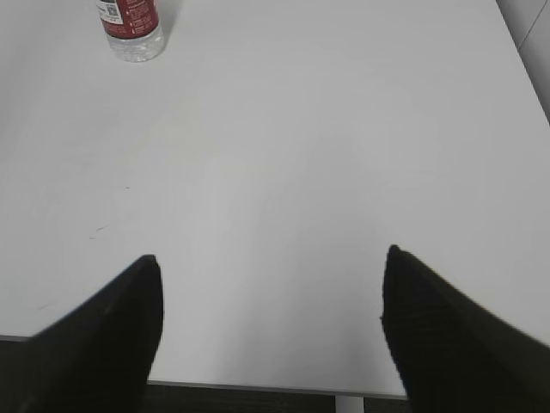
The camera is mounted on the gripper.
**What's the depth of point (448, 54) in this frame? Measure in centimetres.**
Somewhere near 52.3 cm.

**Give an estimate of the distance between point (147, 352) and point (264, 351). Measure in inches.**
I'd say 9.1 in.

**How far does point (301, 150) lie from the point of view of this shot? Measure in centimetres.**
43.2 cm, roughly.

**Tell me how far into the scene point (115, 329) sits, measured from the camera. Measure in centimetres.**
It's roughly 8.7 cm from the lens.

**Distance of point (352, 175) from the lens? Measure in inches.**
Approximately 16.4 in.

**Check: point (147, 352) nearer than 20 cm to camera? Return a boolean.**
true

